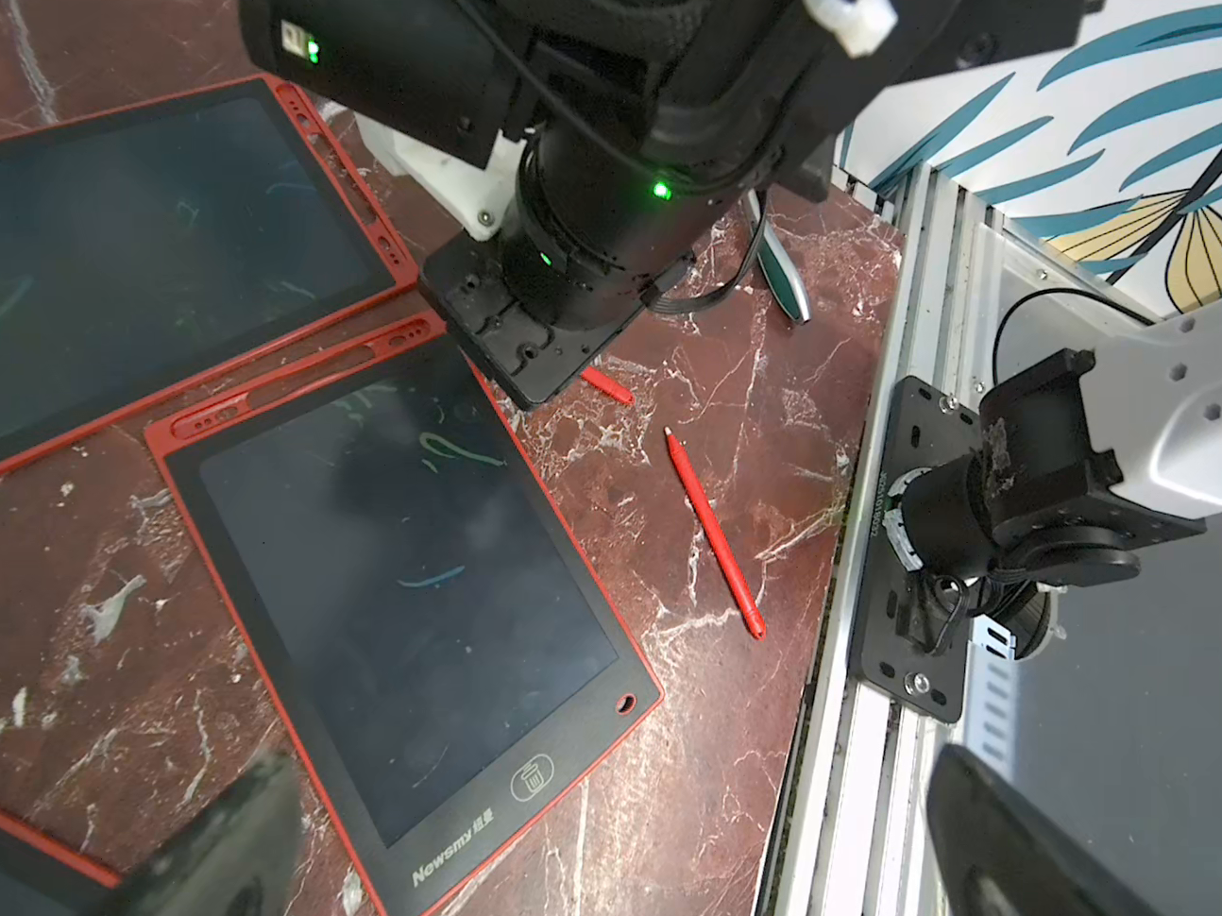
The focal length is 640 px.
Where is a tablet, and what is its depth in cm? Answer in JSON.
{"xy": [20, 284], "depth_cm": 27.9}
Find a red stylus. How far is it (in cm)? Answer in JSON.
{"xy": [674, 449], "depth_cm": 36.5}
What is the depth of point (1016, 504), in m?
0.292
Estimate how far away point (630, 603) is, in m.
0.326
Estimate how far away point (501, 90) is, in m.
0.139
